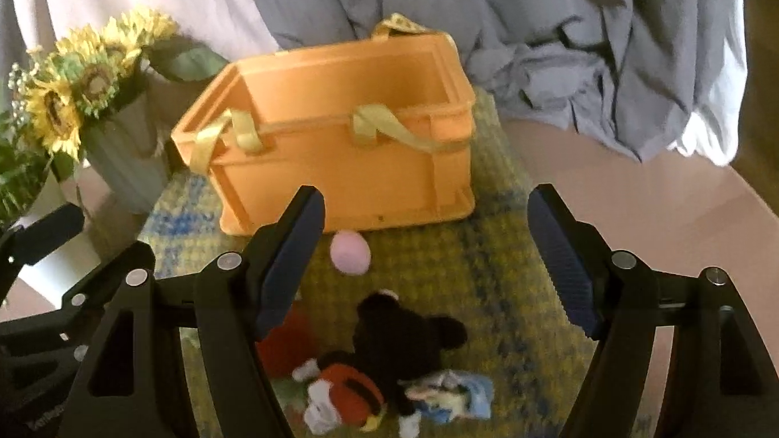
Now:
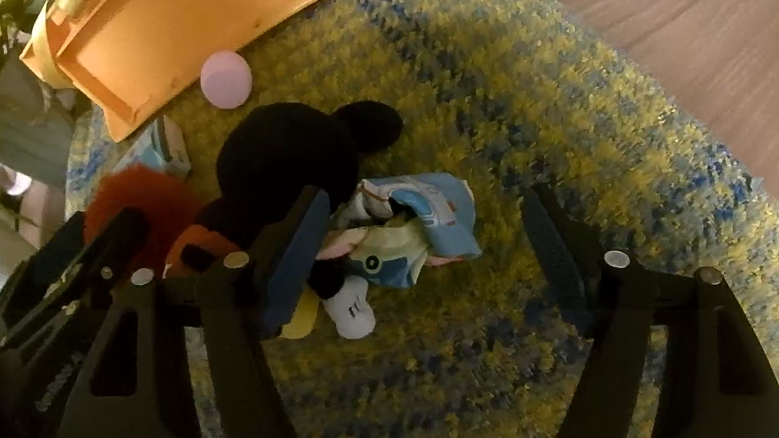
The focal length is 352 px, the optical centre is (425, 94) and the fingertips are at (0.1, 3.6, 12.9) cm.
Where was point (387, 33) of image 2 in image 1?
[472, 271]
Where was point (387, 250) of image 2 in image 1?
[446, 403]
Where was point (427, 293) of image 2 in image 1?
[448, 429]
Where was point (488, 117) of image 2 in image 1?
[516, 350]
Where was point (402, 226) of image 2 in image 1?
[458, 395]
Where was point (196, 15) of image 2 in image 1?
[339, 194]
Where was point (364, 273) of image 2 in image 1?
[426, 410]
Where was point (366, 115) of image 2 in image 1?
[447, 324]
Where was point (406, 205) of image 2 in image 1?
[466, 387]
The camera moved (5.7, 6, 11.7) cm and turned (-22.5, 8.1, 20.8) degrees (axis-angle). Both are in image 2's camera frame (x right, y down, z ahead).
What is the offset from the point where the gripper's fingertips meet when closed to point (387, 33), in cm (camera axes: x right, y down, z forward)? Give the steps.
In image 1: (472, 271)
Lens distortion: too large to triangulate
Depth ≈ 22.0 cm
Right of the camera = (x - centre x) × depth / focal length = (387 - 425) × 22.0 / 352 = -2.4 cm
Down from the camera = (y - centre y) × depth / focal length = (33 - 94) × 22.0 / 352 = -3.8 cm
Offset = (right, down, depth) - fingertips = (-2.4, -3.8, 22.0) - (0.1, 3.6, 12.9) = (-2.5, -7.4, 9.1) cm
Between the fingers? no
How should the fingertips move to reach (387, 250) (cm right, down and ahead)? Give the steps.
In image 1: (446, 403)
Lens distortion: too large to triangulate
Depth ≈ 11.0 cm
Right of the camera ≈ -1.3 cm
Down from the camera ≈ 5.2 cm
Offset = (right, down, depth) - fingertips = (-1.3, 5.2, 11.0) - (0.1, 3.6, 12.9) = (-1.4, 1.6, -1.9) cm
Between the fingers? maybe
